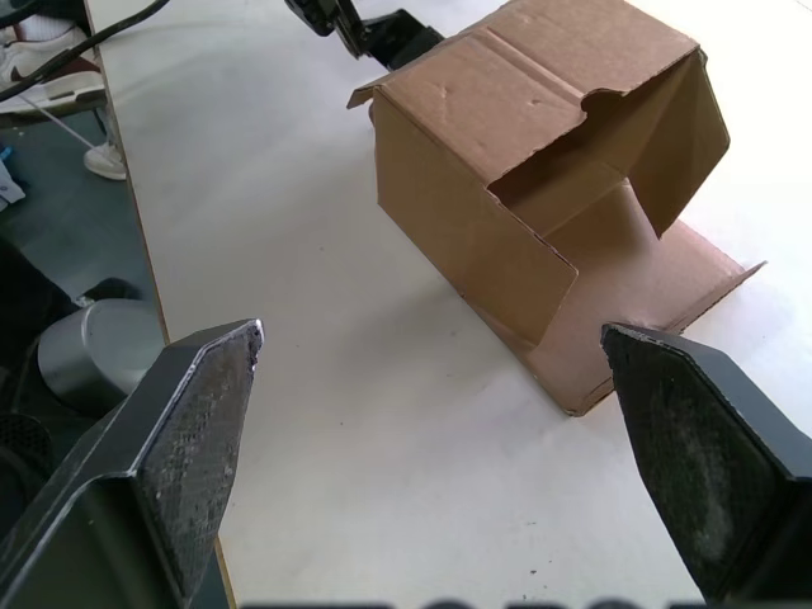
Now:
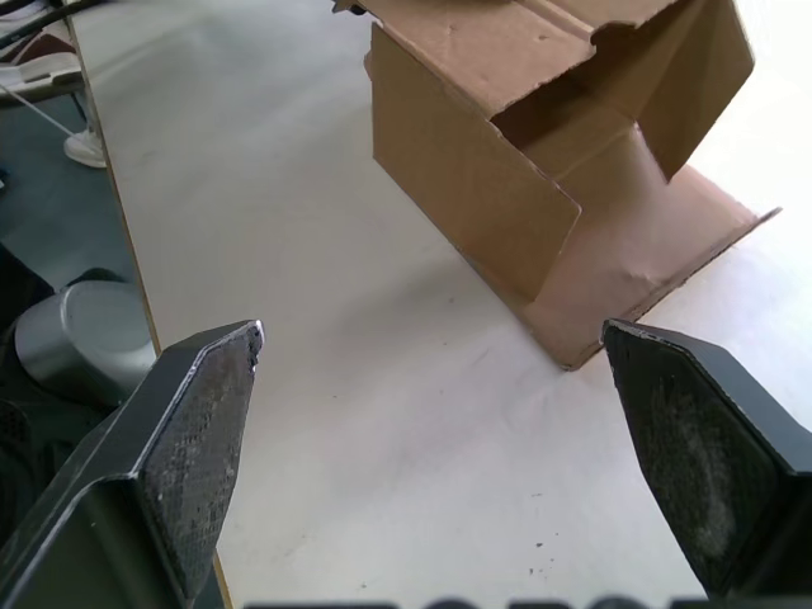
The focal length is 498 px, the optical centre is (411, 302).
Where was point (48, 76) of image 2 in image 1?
[72, 94]
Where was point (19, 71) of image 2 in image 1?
[45, 89]
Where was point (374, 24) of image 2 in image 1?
[375, 89]
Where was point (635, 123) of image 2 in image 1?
[625, 178]
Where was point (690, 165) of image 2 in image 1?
[680, 220]
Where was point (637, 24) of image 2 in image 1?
[624, 92]
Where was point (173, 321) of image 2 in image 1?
hidden
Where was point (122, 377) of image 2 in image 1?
hidden
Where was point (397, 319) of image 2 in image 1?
[398, 359]
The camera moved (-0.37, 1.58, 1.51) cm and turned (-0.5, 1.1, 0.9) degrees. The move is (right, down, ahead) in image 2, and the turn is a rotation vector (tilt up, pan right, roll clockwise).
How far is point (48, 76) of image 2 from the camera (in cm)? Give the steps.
In image 1: (72, 94)
Lens distortion: too large to triangulate
Depth by eye ≈ 83.6 cm
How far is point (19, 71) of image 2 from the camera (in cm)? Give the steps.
In image 1: (45, 89)
Lens distortion: too large to triangulate
Depth by eye ≈ 86.4 cm
